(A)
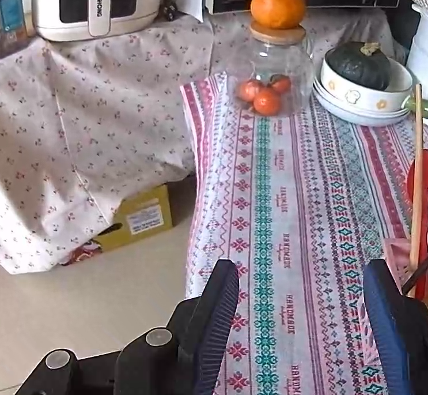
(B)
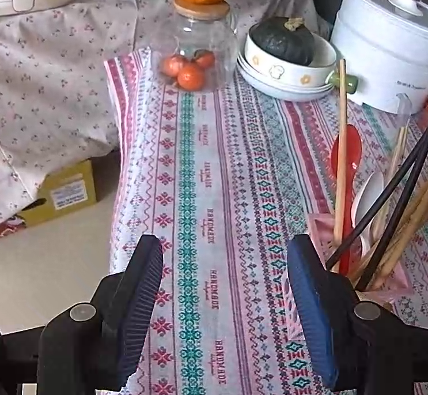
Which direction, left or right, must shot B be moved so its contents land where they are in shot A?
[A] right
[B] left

[A] right

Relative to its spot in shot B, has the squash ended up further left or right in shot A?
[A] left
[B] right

[B] right

